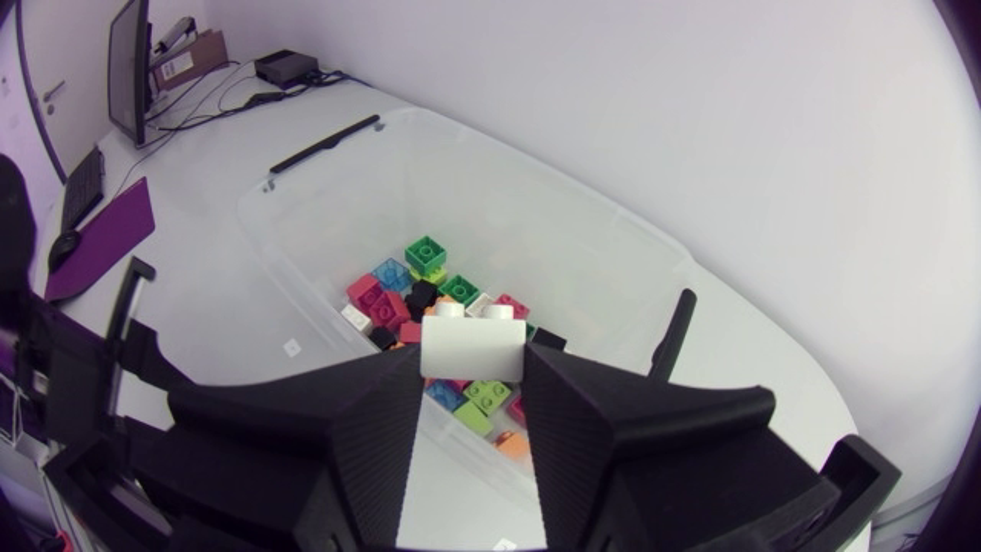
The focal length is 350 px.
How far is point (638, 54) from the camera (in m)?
0.36
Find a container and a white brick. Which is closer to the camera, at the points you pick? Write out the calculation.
Container: pixel (598, 253), depth ≈ 25.0 cm
White brick: pixel (471, 345), depth ≈ 10.1 cm
Compare the depths: 10.1 < 25.0
Closer: white brick
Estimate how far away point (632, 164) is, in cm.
46.7
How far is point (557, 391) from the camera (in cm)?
6.7
